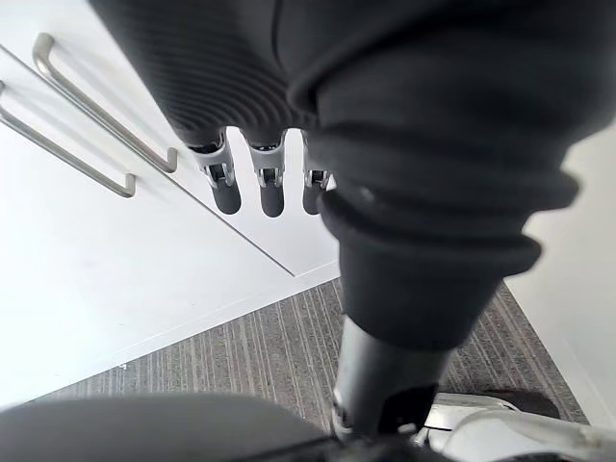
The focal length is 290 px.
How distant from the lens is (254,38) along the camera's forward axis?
61 mm

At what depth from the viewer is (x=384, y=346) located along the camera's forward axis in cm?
7.3

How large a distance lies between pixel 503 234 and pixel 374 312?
0.115ft

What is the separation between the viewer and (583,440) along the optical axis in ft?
0.44

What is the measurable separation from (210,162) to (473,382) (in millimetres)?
541

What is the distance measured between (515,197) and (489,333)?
0.52m

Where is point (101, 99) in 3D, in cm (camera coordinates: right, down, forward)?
(-19.0, -12.5, 25.7)

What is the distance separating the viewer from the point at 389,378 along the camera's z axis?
0.08 meters

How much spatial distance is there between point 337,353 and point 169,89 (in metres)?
0.57

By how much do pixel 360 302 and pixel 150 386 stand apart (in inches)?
32.50

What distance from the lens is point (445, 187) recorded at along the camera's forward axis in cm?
6.2

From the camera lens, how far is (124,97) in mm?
259

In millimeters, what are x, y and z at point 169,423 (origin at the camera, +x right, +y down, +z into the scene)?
(-36, 45, 72)

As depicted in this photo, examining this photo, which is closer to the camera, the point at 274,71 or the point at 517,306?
the point at 274,71

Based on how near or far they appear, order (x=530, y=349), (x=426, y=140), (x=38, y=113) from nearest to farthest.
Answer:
1. (x=426, y=140)
2. (x=38, y=113)
3. (x=530, y=349)

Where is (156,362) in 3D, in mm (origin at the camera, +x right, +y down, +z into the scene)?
(-398, 303, 724)

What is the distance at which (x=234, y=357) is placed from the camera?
2.156 ft

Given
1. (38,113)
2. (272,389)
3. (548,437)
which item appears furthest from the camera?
(272,389)

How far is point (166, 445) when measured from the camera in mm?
65

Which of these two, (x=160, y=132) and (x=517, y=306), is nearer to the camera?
(x=160, y=132)

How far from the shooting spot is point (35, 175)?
29.5 cm

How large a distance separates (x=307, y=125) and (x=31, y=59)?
28.7 centimetres

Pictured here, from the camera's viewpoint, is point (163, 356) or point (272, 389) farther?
point (163, 356)
